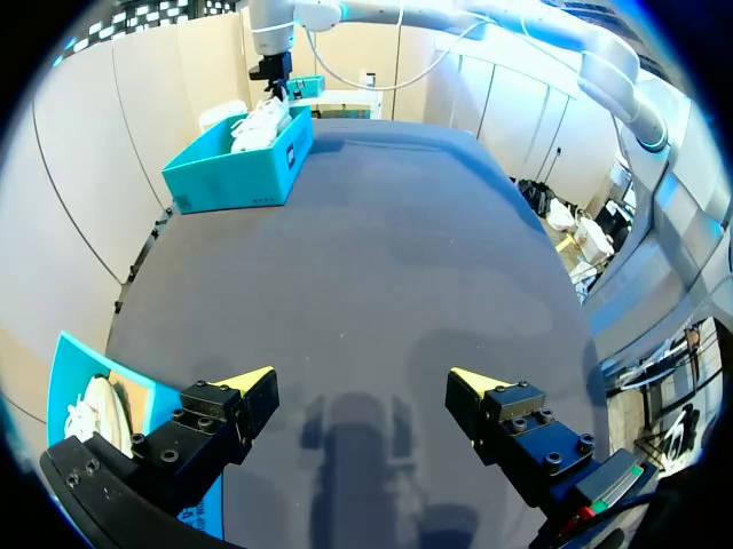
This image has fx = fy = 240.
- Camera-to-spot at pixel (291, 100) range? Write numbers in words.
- One hundred forty centimetres
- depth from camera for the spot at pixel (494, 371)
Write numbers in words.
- Twenty-nine centimetres
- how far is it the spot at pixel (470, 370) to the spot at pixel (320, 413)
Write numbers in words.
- Twenty-one centimetres
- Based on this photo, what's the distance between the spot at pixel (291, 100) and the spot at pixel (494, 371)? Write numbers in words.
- Two hundred centimetres
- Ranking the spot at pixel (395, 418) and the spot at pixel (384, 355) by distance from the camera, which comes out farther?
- The spot at pixel (384, 355)
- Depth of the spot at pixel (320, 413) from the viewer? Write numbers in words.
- Twenty-six centimetres
